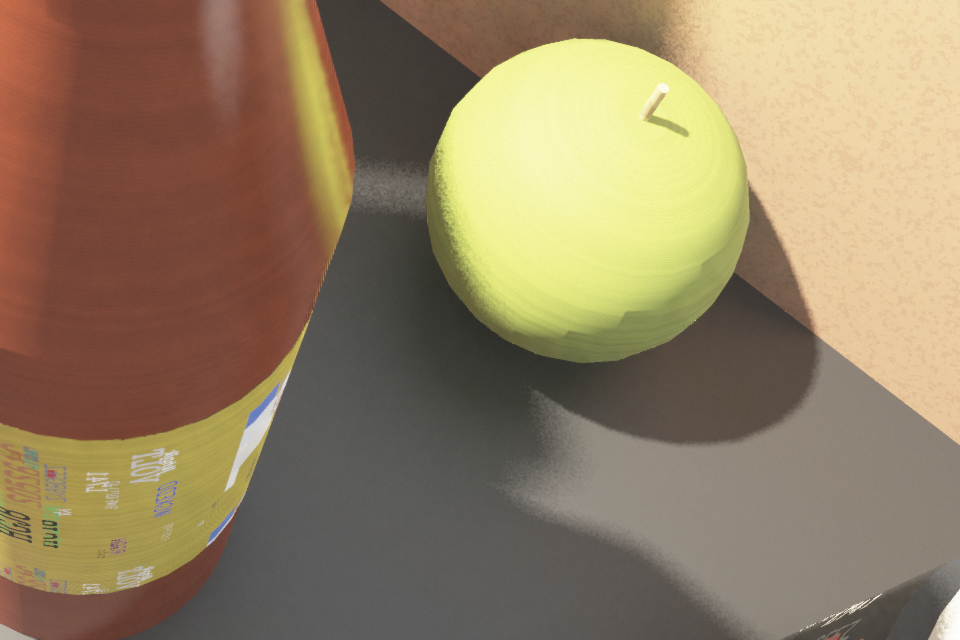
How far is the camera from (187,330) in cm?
13.7

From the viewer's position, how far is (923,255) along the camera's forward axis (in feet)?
0.99

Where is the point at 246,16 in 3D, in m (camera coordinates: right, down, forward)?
(-0.022, -0.028, 0.116)

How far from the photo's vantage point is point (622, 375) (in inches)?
12.56

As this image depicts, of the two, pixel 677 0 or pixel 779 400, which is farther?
pixel 779 400

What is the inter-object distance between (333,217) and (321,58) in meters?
0.02

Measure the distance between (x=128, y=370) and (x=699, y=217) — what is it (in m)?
0.16

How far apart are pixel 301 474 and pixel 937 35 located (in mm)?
166

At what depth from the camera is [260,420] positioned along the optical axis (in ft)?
0.61

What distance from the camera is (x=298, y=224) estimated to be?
14.0cm

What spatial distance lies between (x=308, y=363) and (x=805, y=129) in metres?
0.13

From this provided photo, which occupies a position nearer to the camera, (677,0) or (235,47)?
(235,47)

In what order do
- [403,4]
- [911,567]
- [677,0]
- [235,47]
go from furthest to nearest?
[403,4] → [911,567] → [677,0] → [235,47]

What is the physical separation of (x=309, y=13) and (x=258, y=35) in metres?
0.01

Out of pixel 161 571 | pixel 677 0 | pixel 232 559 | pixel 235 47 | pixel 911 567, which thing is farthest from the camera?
pixel 911 567

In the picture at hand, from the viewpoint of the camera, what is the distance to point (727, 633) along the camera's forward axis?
29.5 cm

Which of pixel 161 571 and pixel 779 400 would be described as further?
pixel 779 400

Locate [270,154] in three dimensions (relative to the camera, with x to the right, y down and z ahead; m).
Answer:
(-0.022, -0.017, 0.129)

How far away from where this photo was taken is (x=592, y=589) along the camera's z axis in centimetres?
29.1

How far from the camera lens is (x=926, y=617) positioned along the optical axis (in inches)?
8.65

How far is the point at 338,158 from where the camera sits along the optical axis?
14.7 cm

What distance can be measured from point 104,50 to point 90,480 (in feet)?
0.25

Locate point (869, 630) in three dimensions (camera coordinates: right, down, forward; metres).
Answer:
(0.071, 0.057, 0.229)
